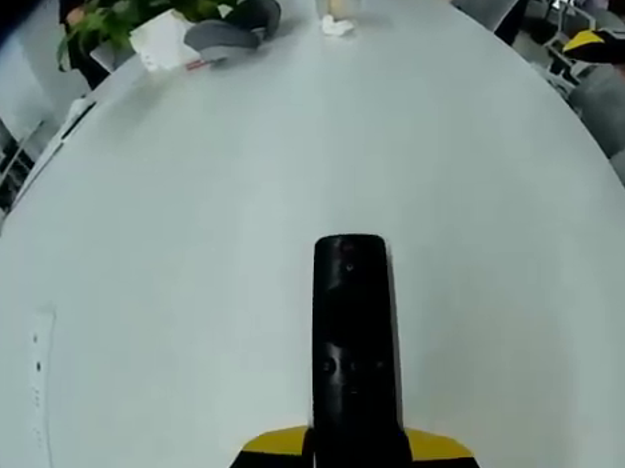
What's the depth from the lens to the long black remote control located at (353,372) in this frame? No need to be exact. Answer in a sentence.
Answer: The range from the camera to the long black remote control located at (353,372) is 10 centimetres.
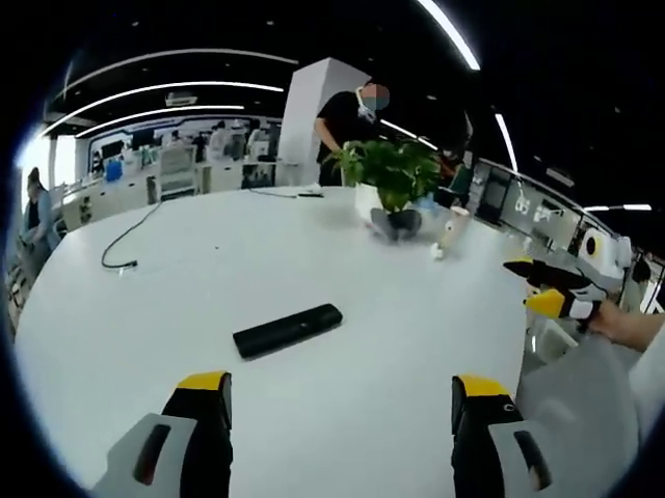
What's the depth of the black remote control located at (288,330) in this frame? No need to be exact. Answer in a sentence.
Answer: The range from the camera to the black remote control located at (288,330) is 26 centimetres.
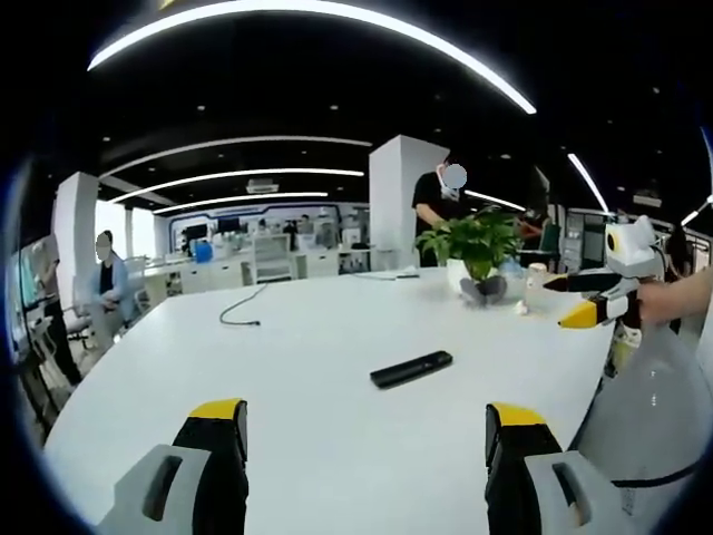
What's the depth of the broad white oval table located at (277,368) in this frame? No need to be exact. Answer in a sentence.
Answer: The range from the camera to the broad white oval table located at (277,368) is 38 centimetres.
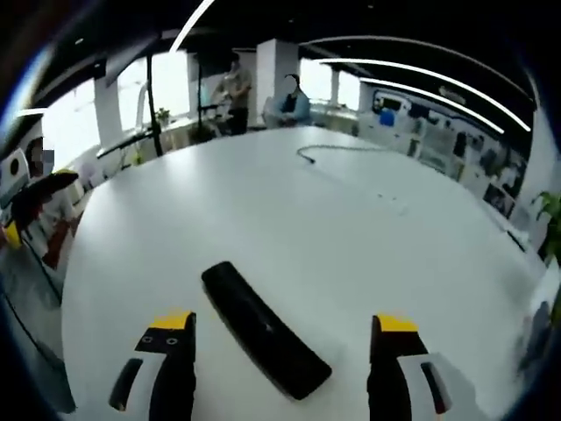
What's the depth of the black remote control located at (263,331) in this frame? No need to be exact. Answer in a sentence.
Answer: The range from the camera to the black remote control located at (263,331) is 13 centimetres.
